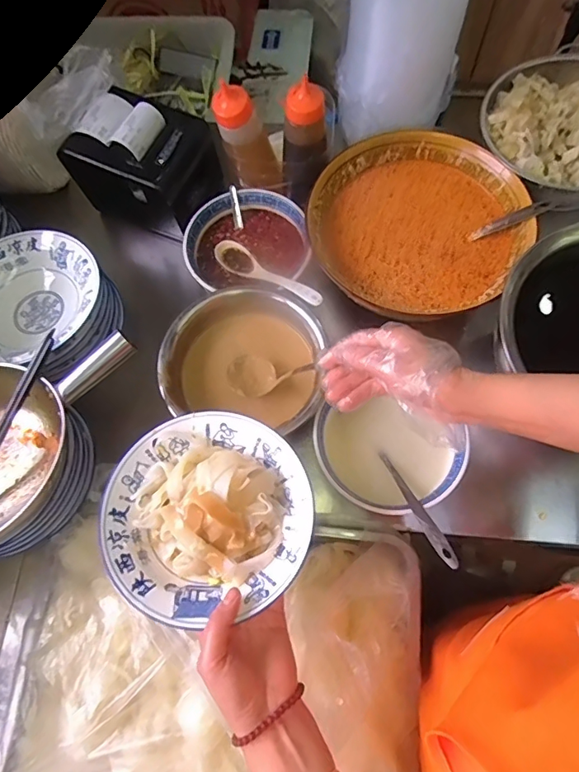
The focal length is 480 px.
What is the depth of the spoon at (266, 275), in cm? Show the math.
Edge pixels: (215, 245), (316, 306)
Actual span across the line of sight ≈ 16.4 cm
Span in pixels = sqrt((316 - 215)^2 + (306 - 245)^2) = 118 px
Depth = focal length * actual span / span in pixels = 480 * 16.4 / 118 = 66.7 cm
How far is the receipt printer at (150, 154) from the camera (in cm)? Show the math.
Edge pixels: (69, 135), (220, 192)
Actual span across the line of sight ≈ 24.9 cm
Span in pixels = sqrt((220 - 69)^2 + (192 - 135)^2) = 161 px
Depth = focal length * actual span / span in pixels = 480 * 24.9 / 161 = 74.2 cm
